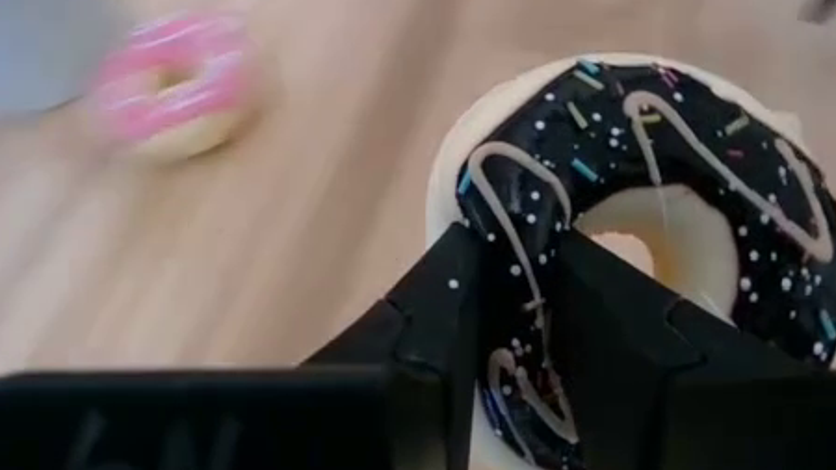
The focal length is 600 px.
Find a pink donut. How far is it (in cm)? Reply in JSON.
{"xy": [171, 84], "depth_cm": 28.5}
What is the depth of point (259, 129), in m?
0.300
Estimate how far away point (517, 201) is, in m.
0.099
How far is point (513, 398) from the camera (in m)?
0.100
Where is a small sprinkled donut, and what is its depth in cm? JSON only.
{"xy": [617, 143], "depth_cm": 10.7}
